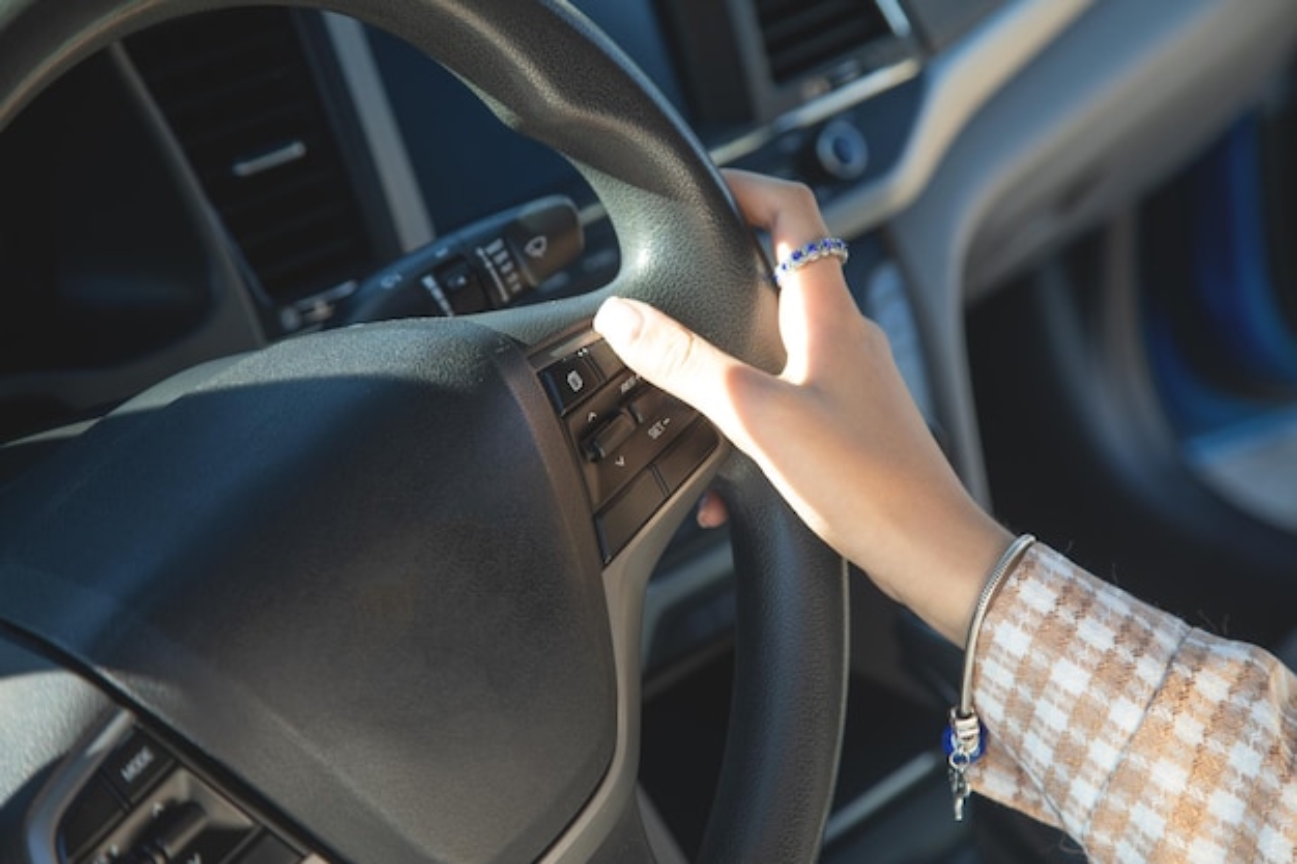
Can u tell how long the blue gemstone ring is
(in cm) Leave out the unit.
2.2
Can u tell how long the beaded bracelet at pixel (966, 711) is
(in cm) Leave out the unit.
8.4
Which of these is closer to the viewer: the beaded bracelet at pixel (966, 711) or the air vent at pixel (260, 144)?
beaded bracelet
Now find how far the black button panel at pixel (624, 438) is from the beaded bracelet at pixel (966, 711). (in cm) Leave out the unit.
13.1
How far apart, point to point, are the air vent at pixel (260, 144) and the blue gemstone ring at pixel (813, 255) (cm)? Leave out the unit.
25.4
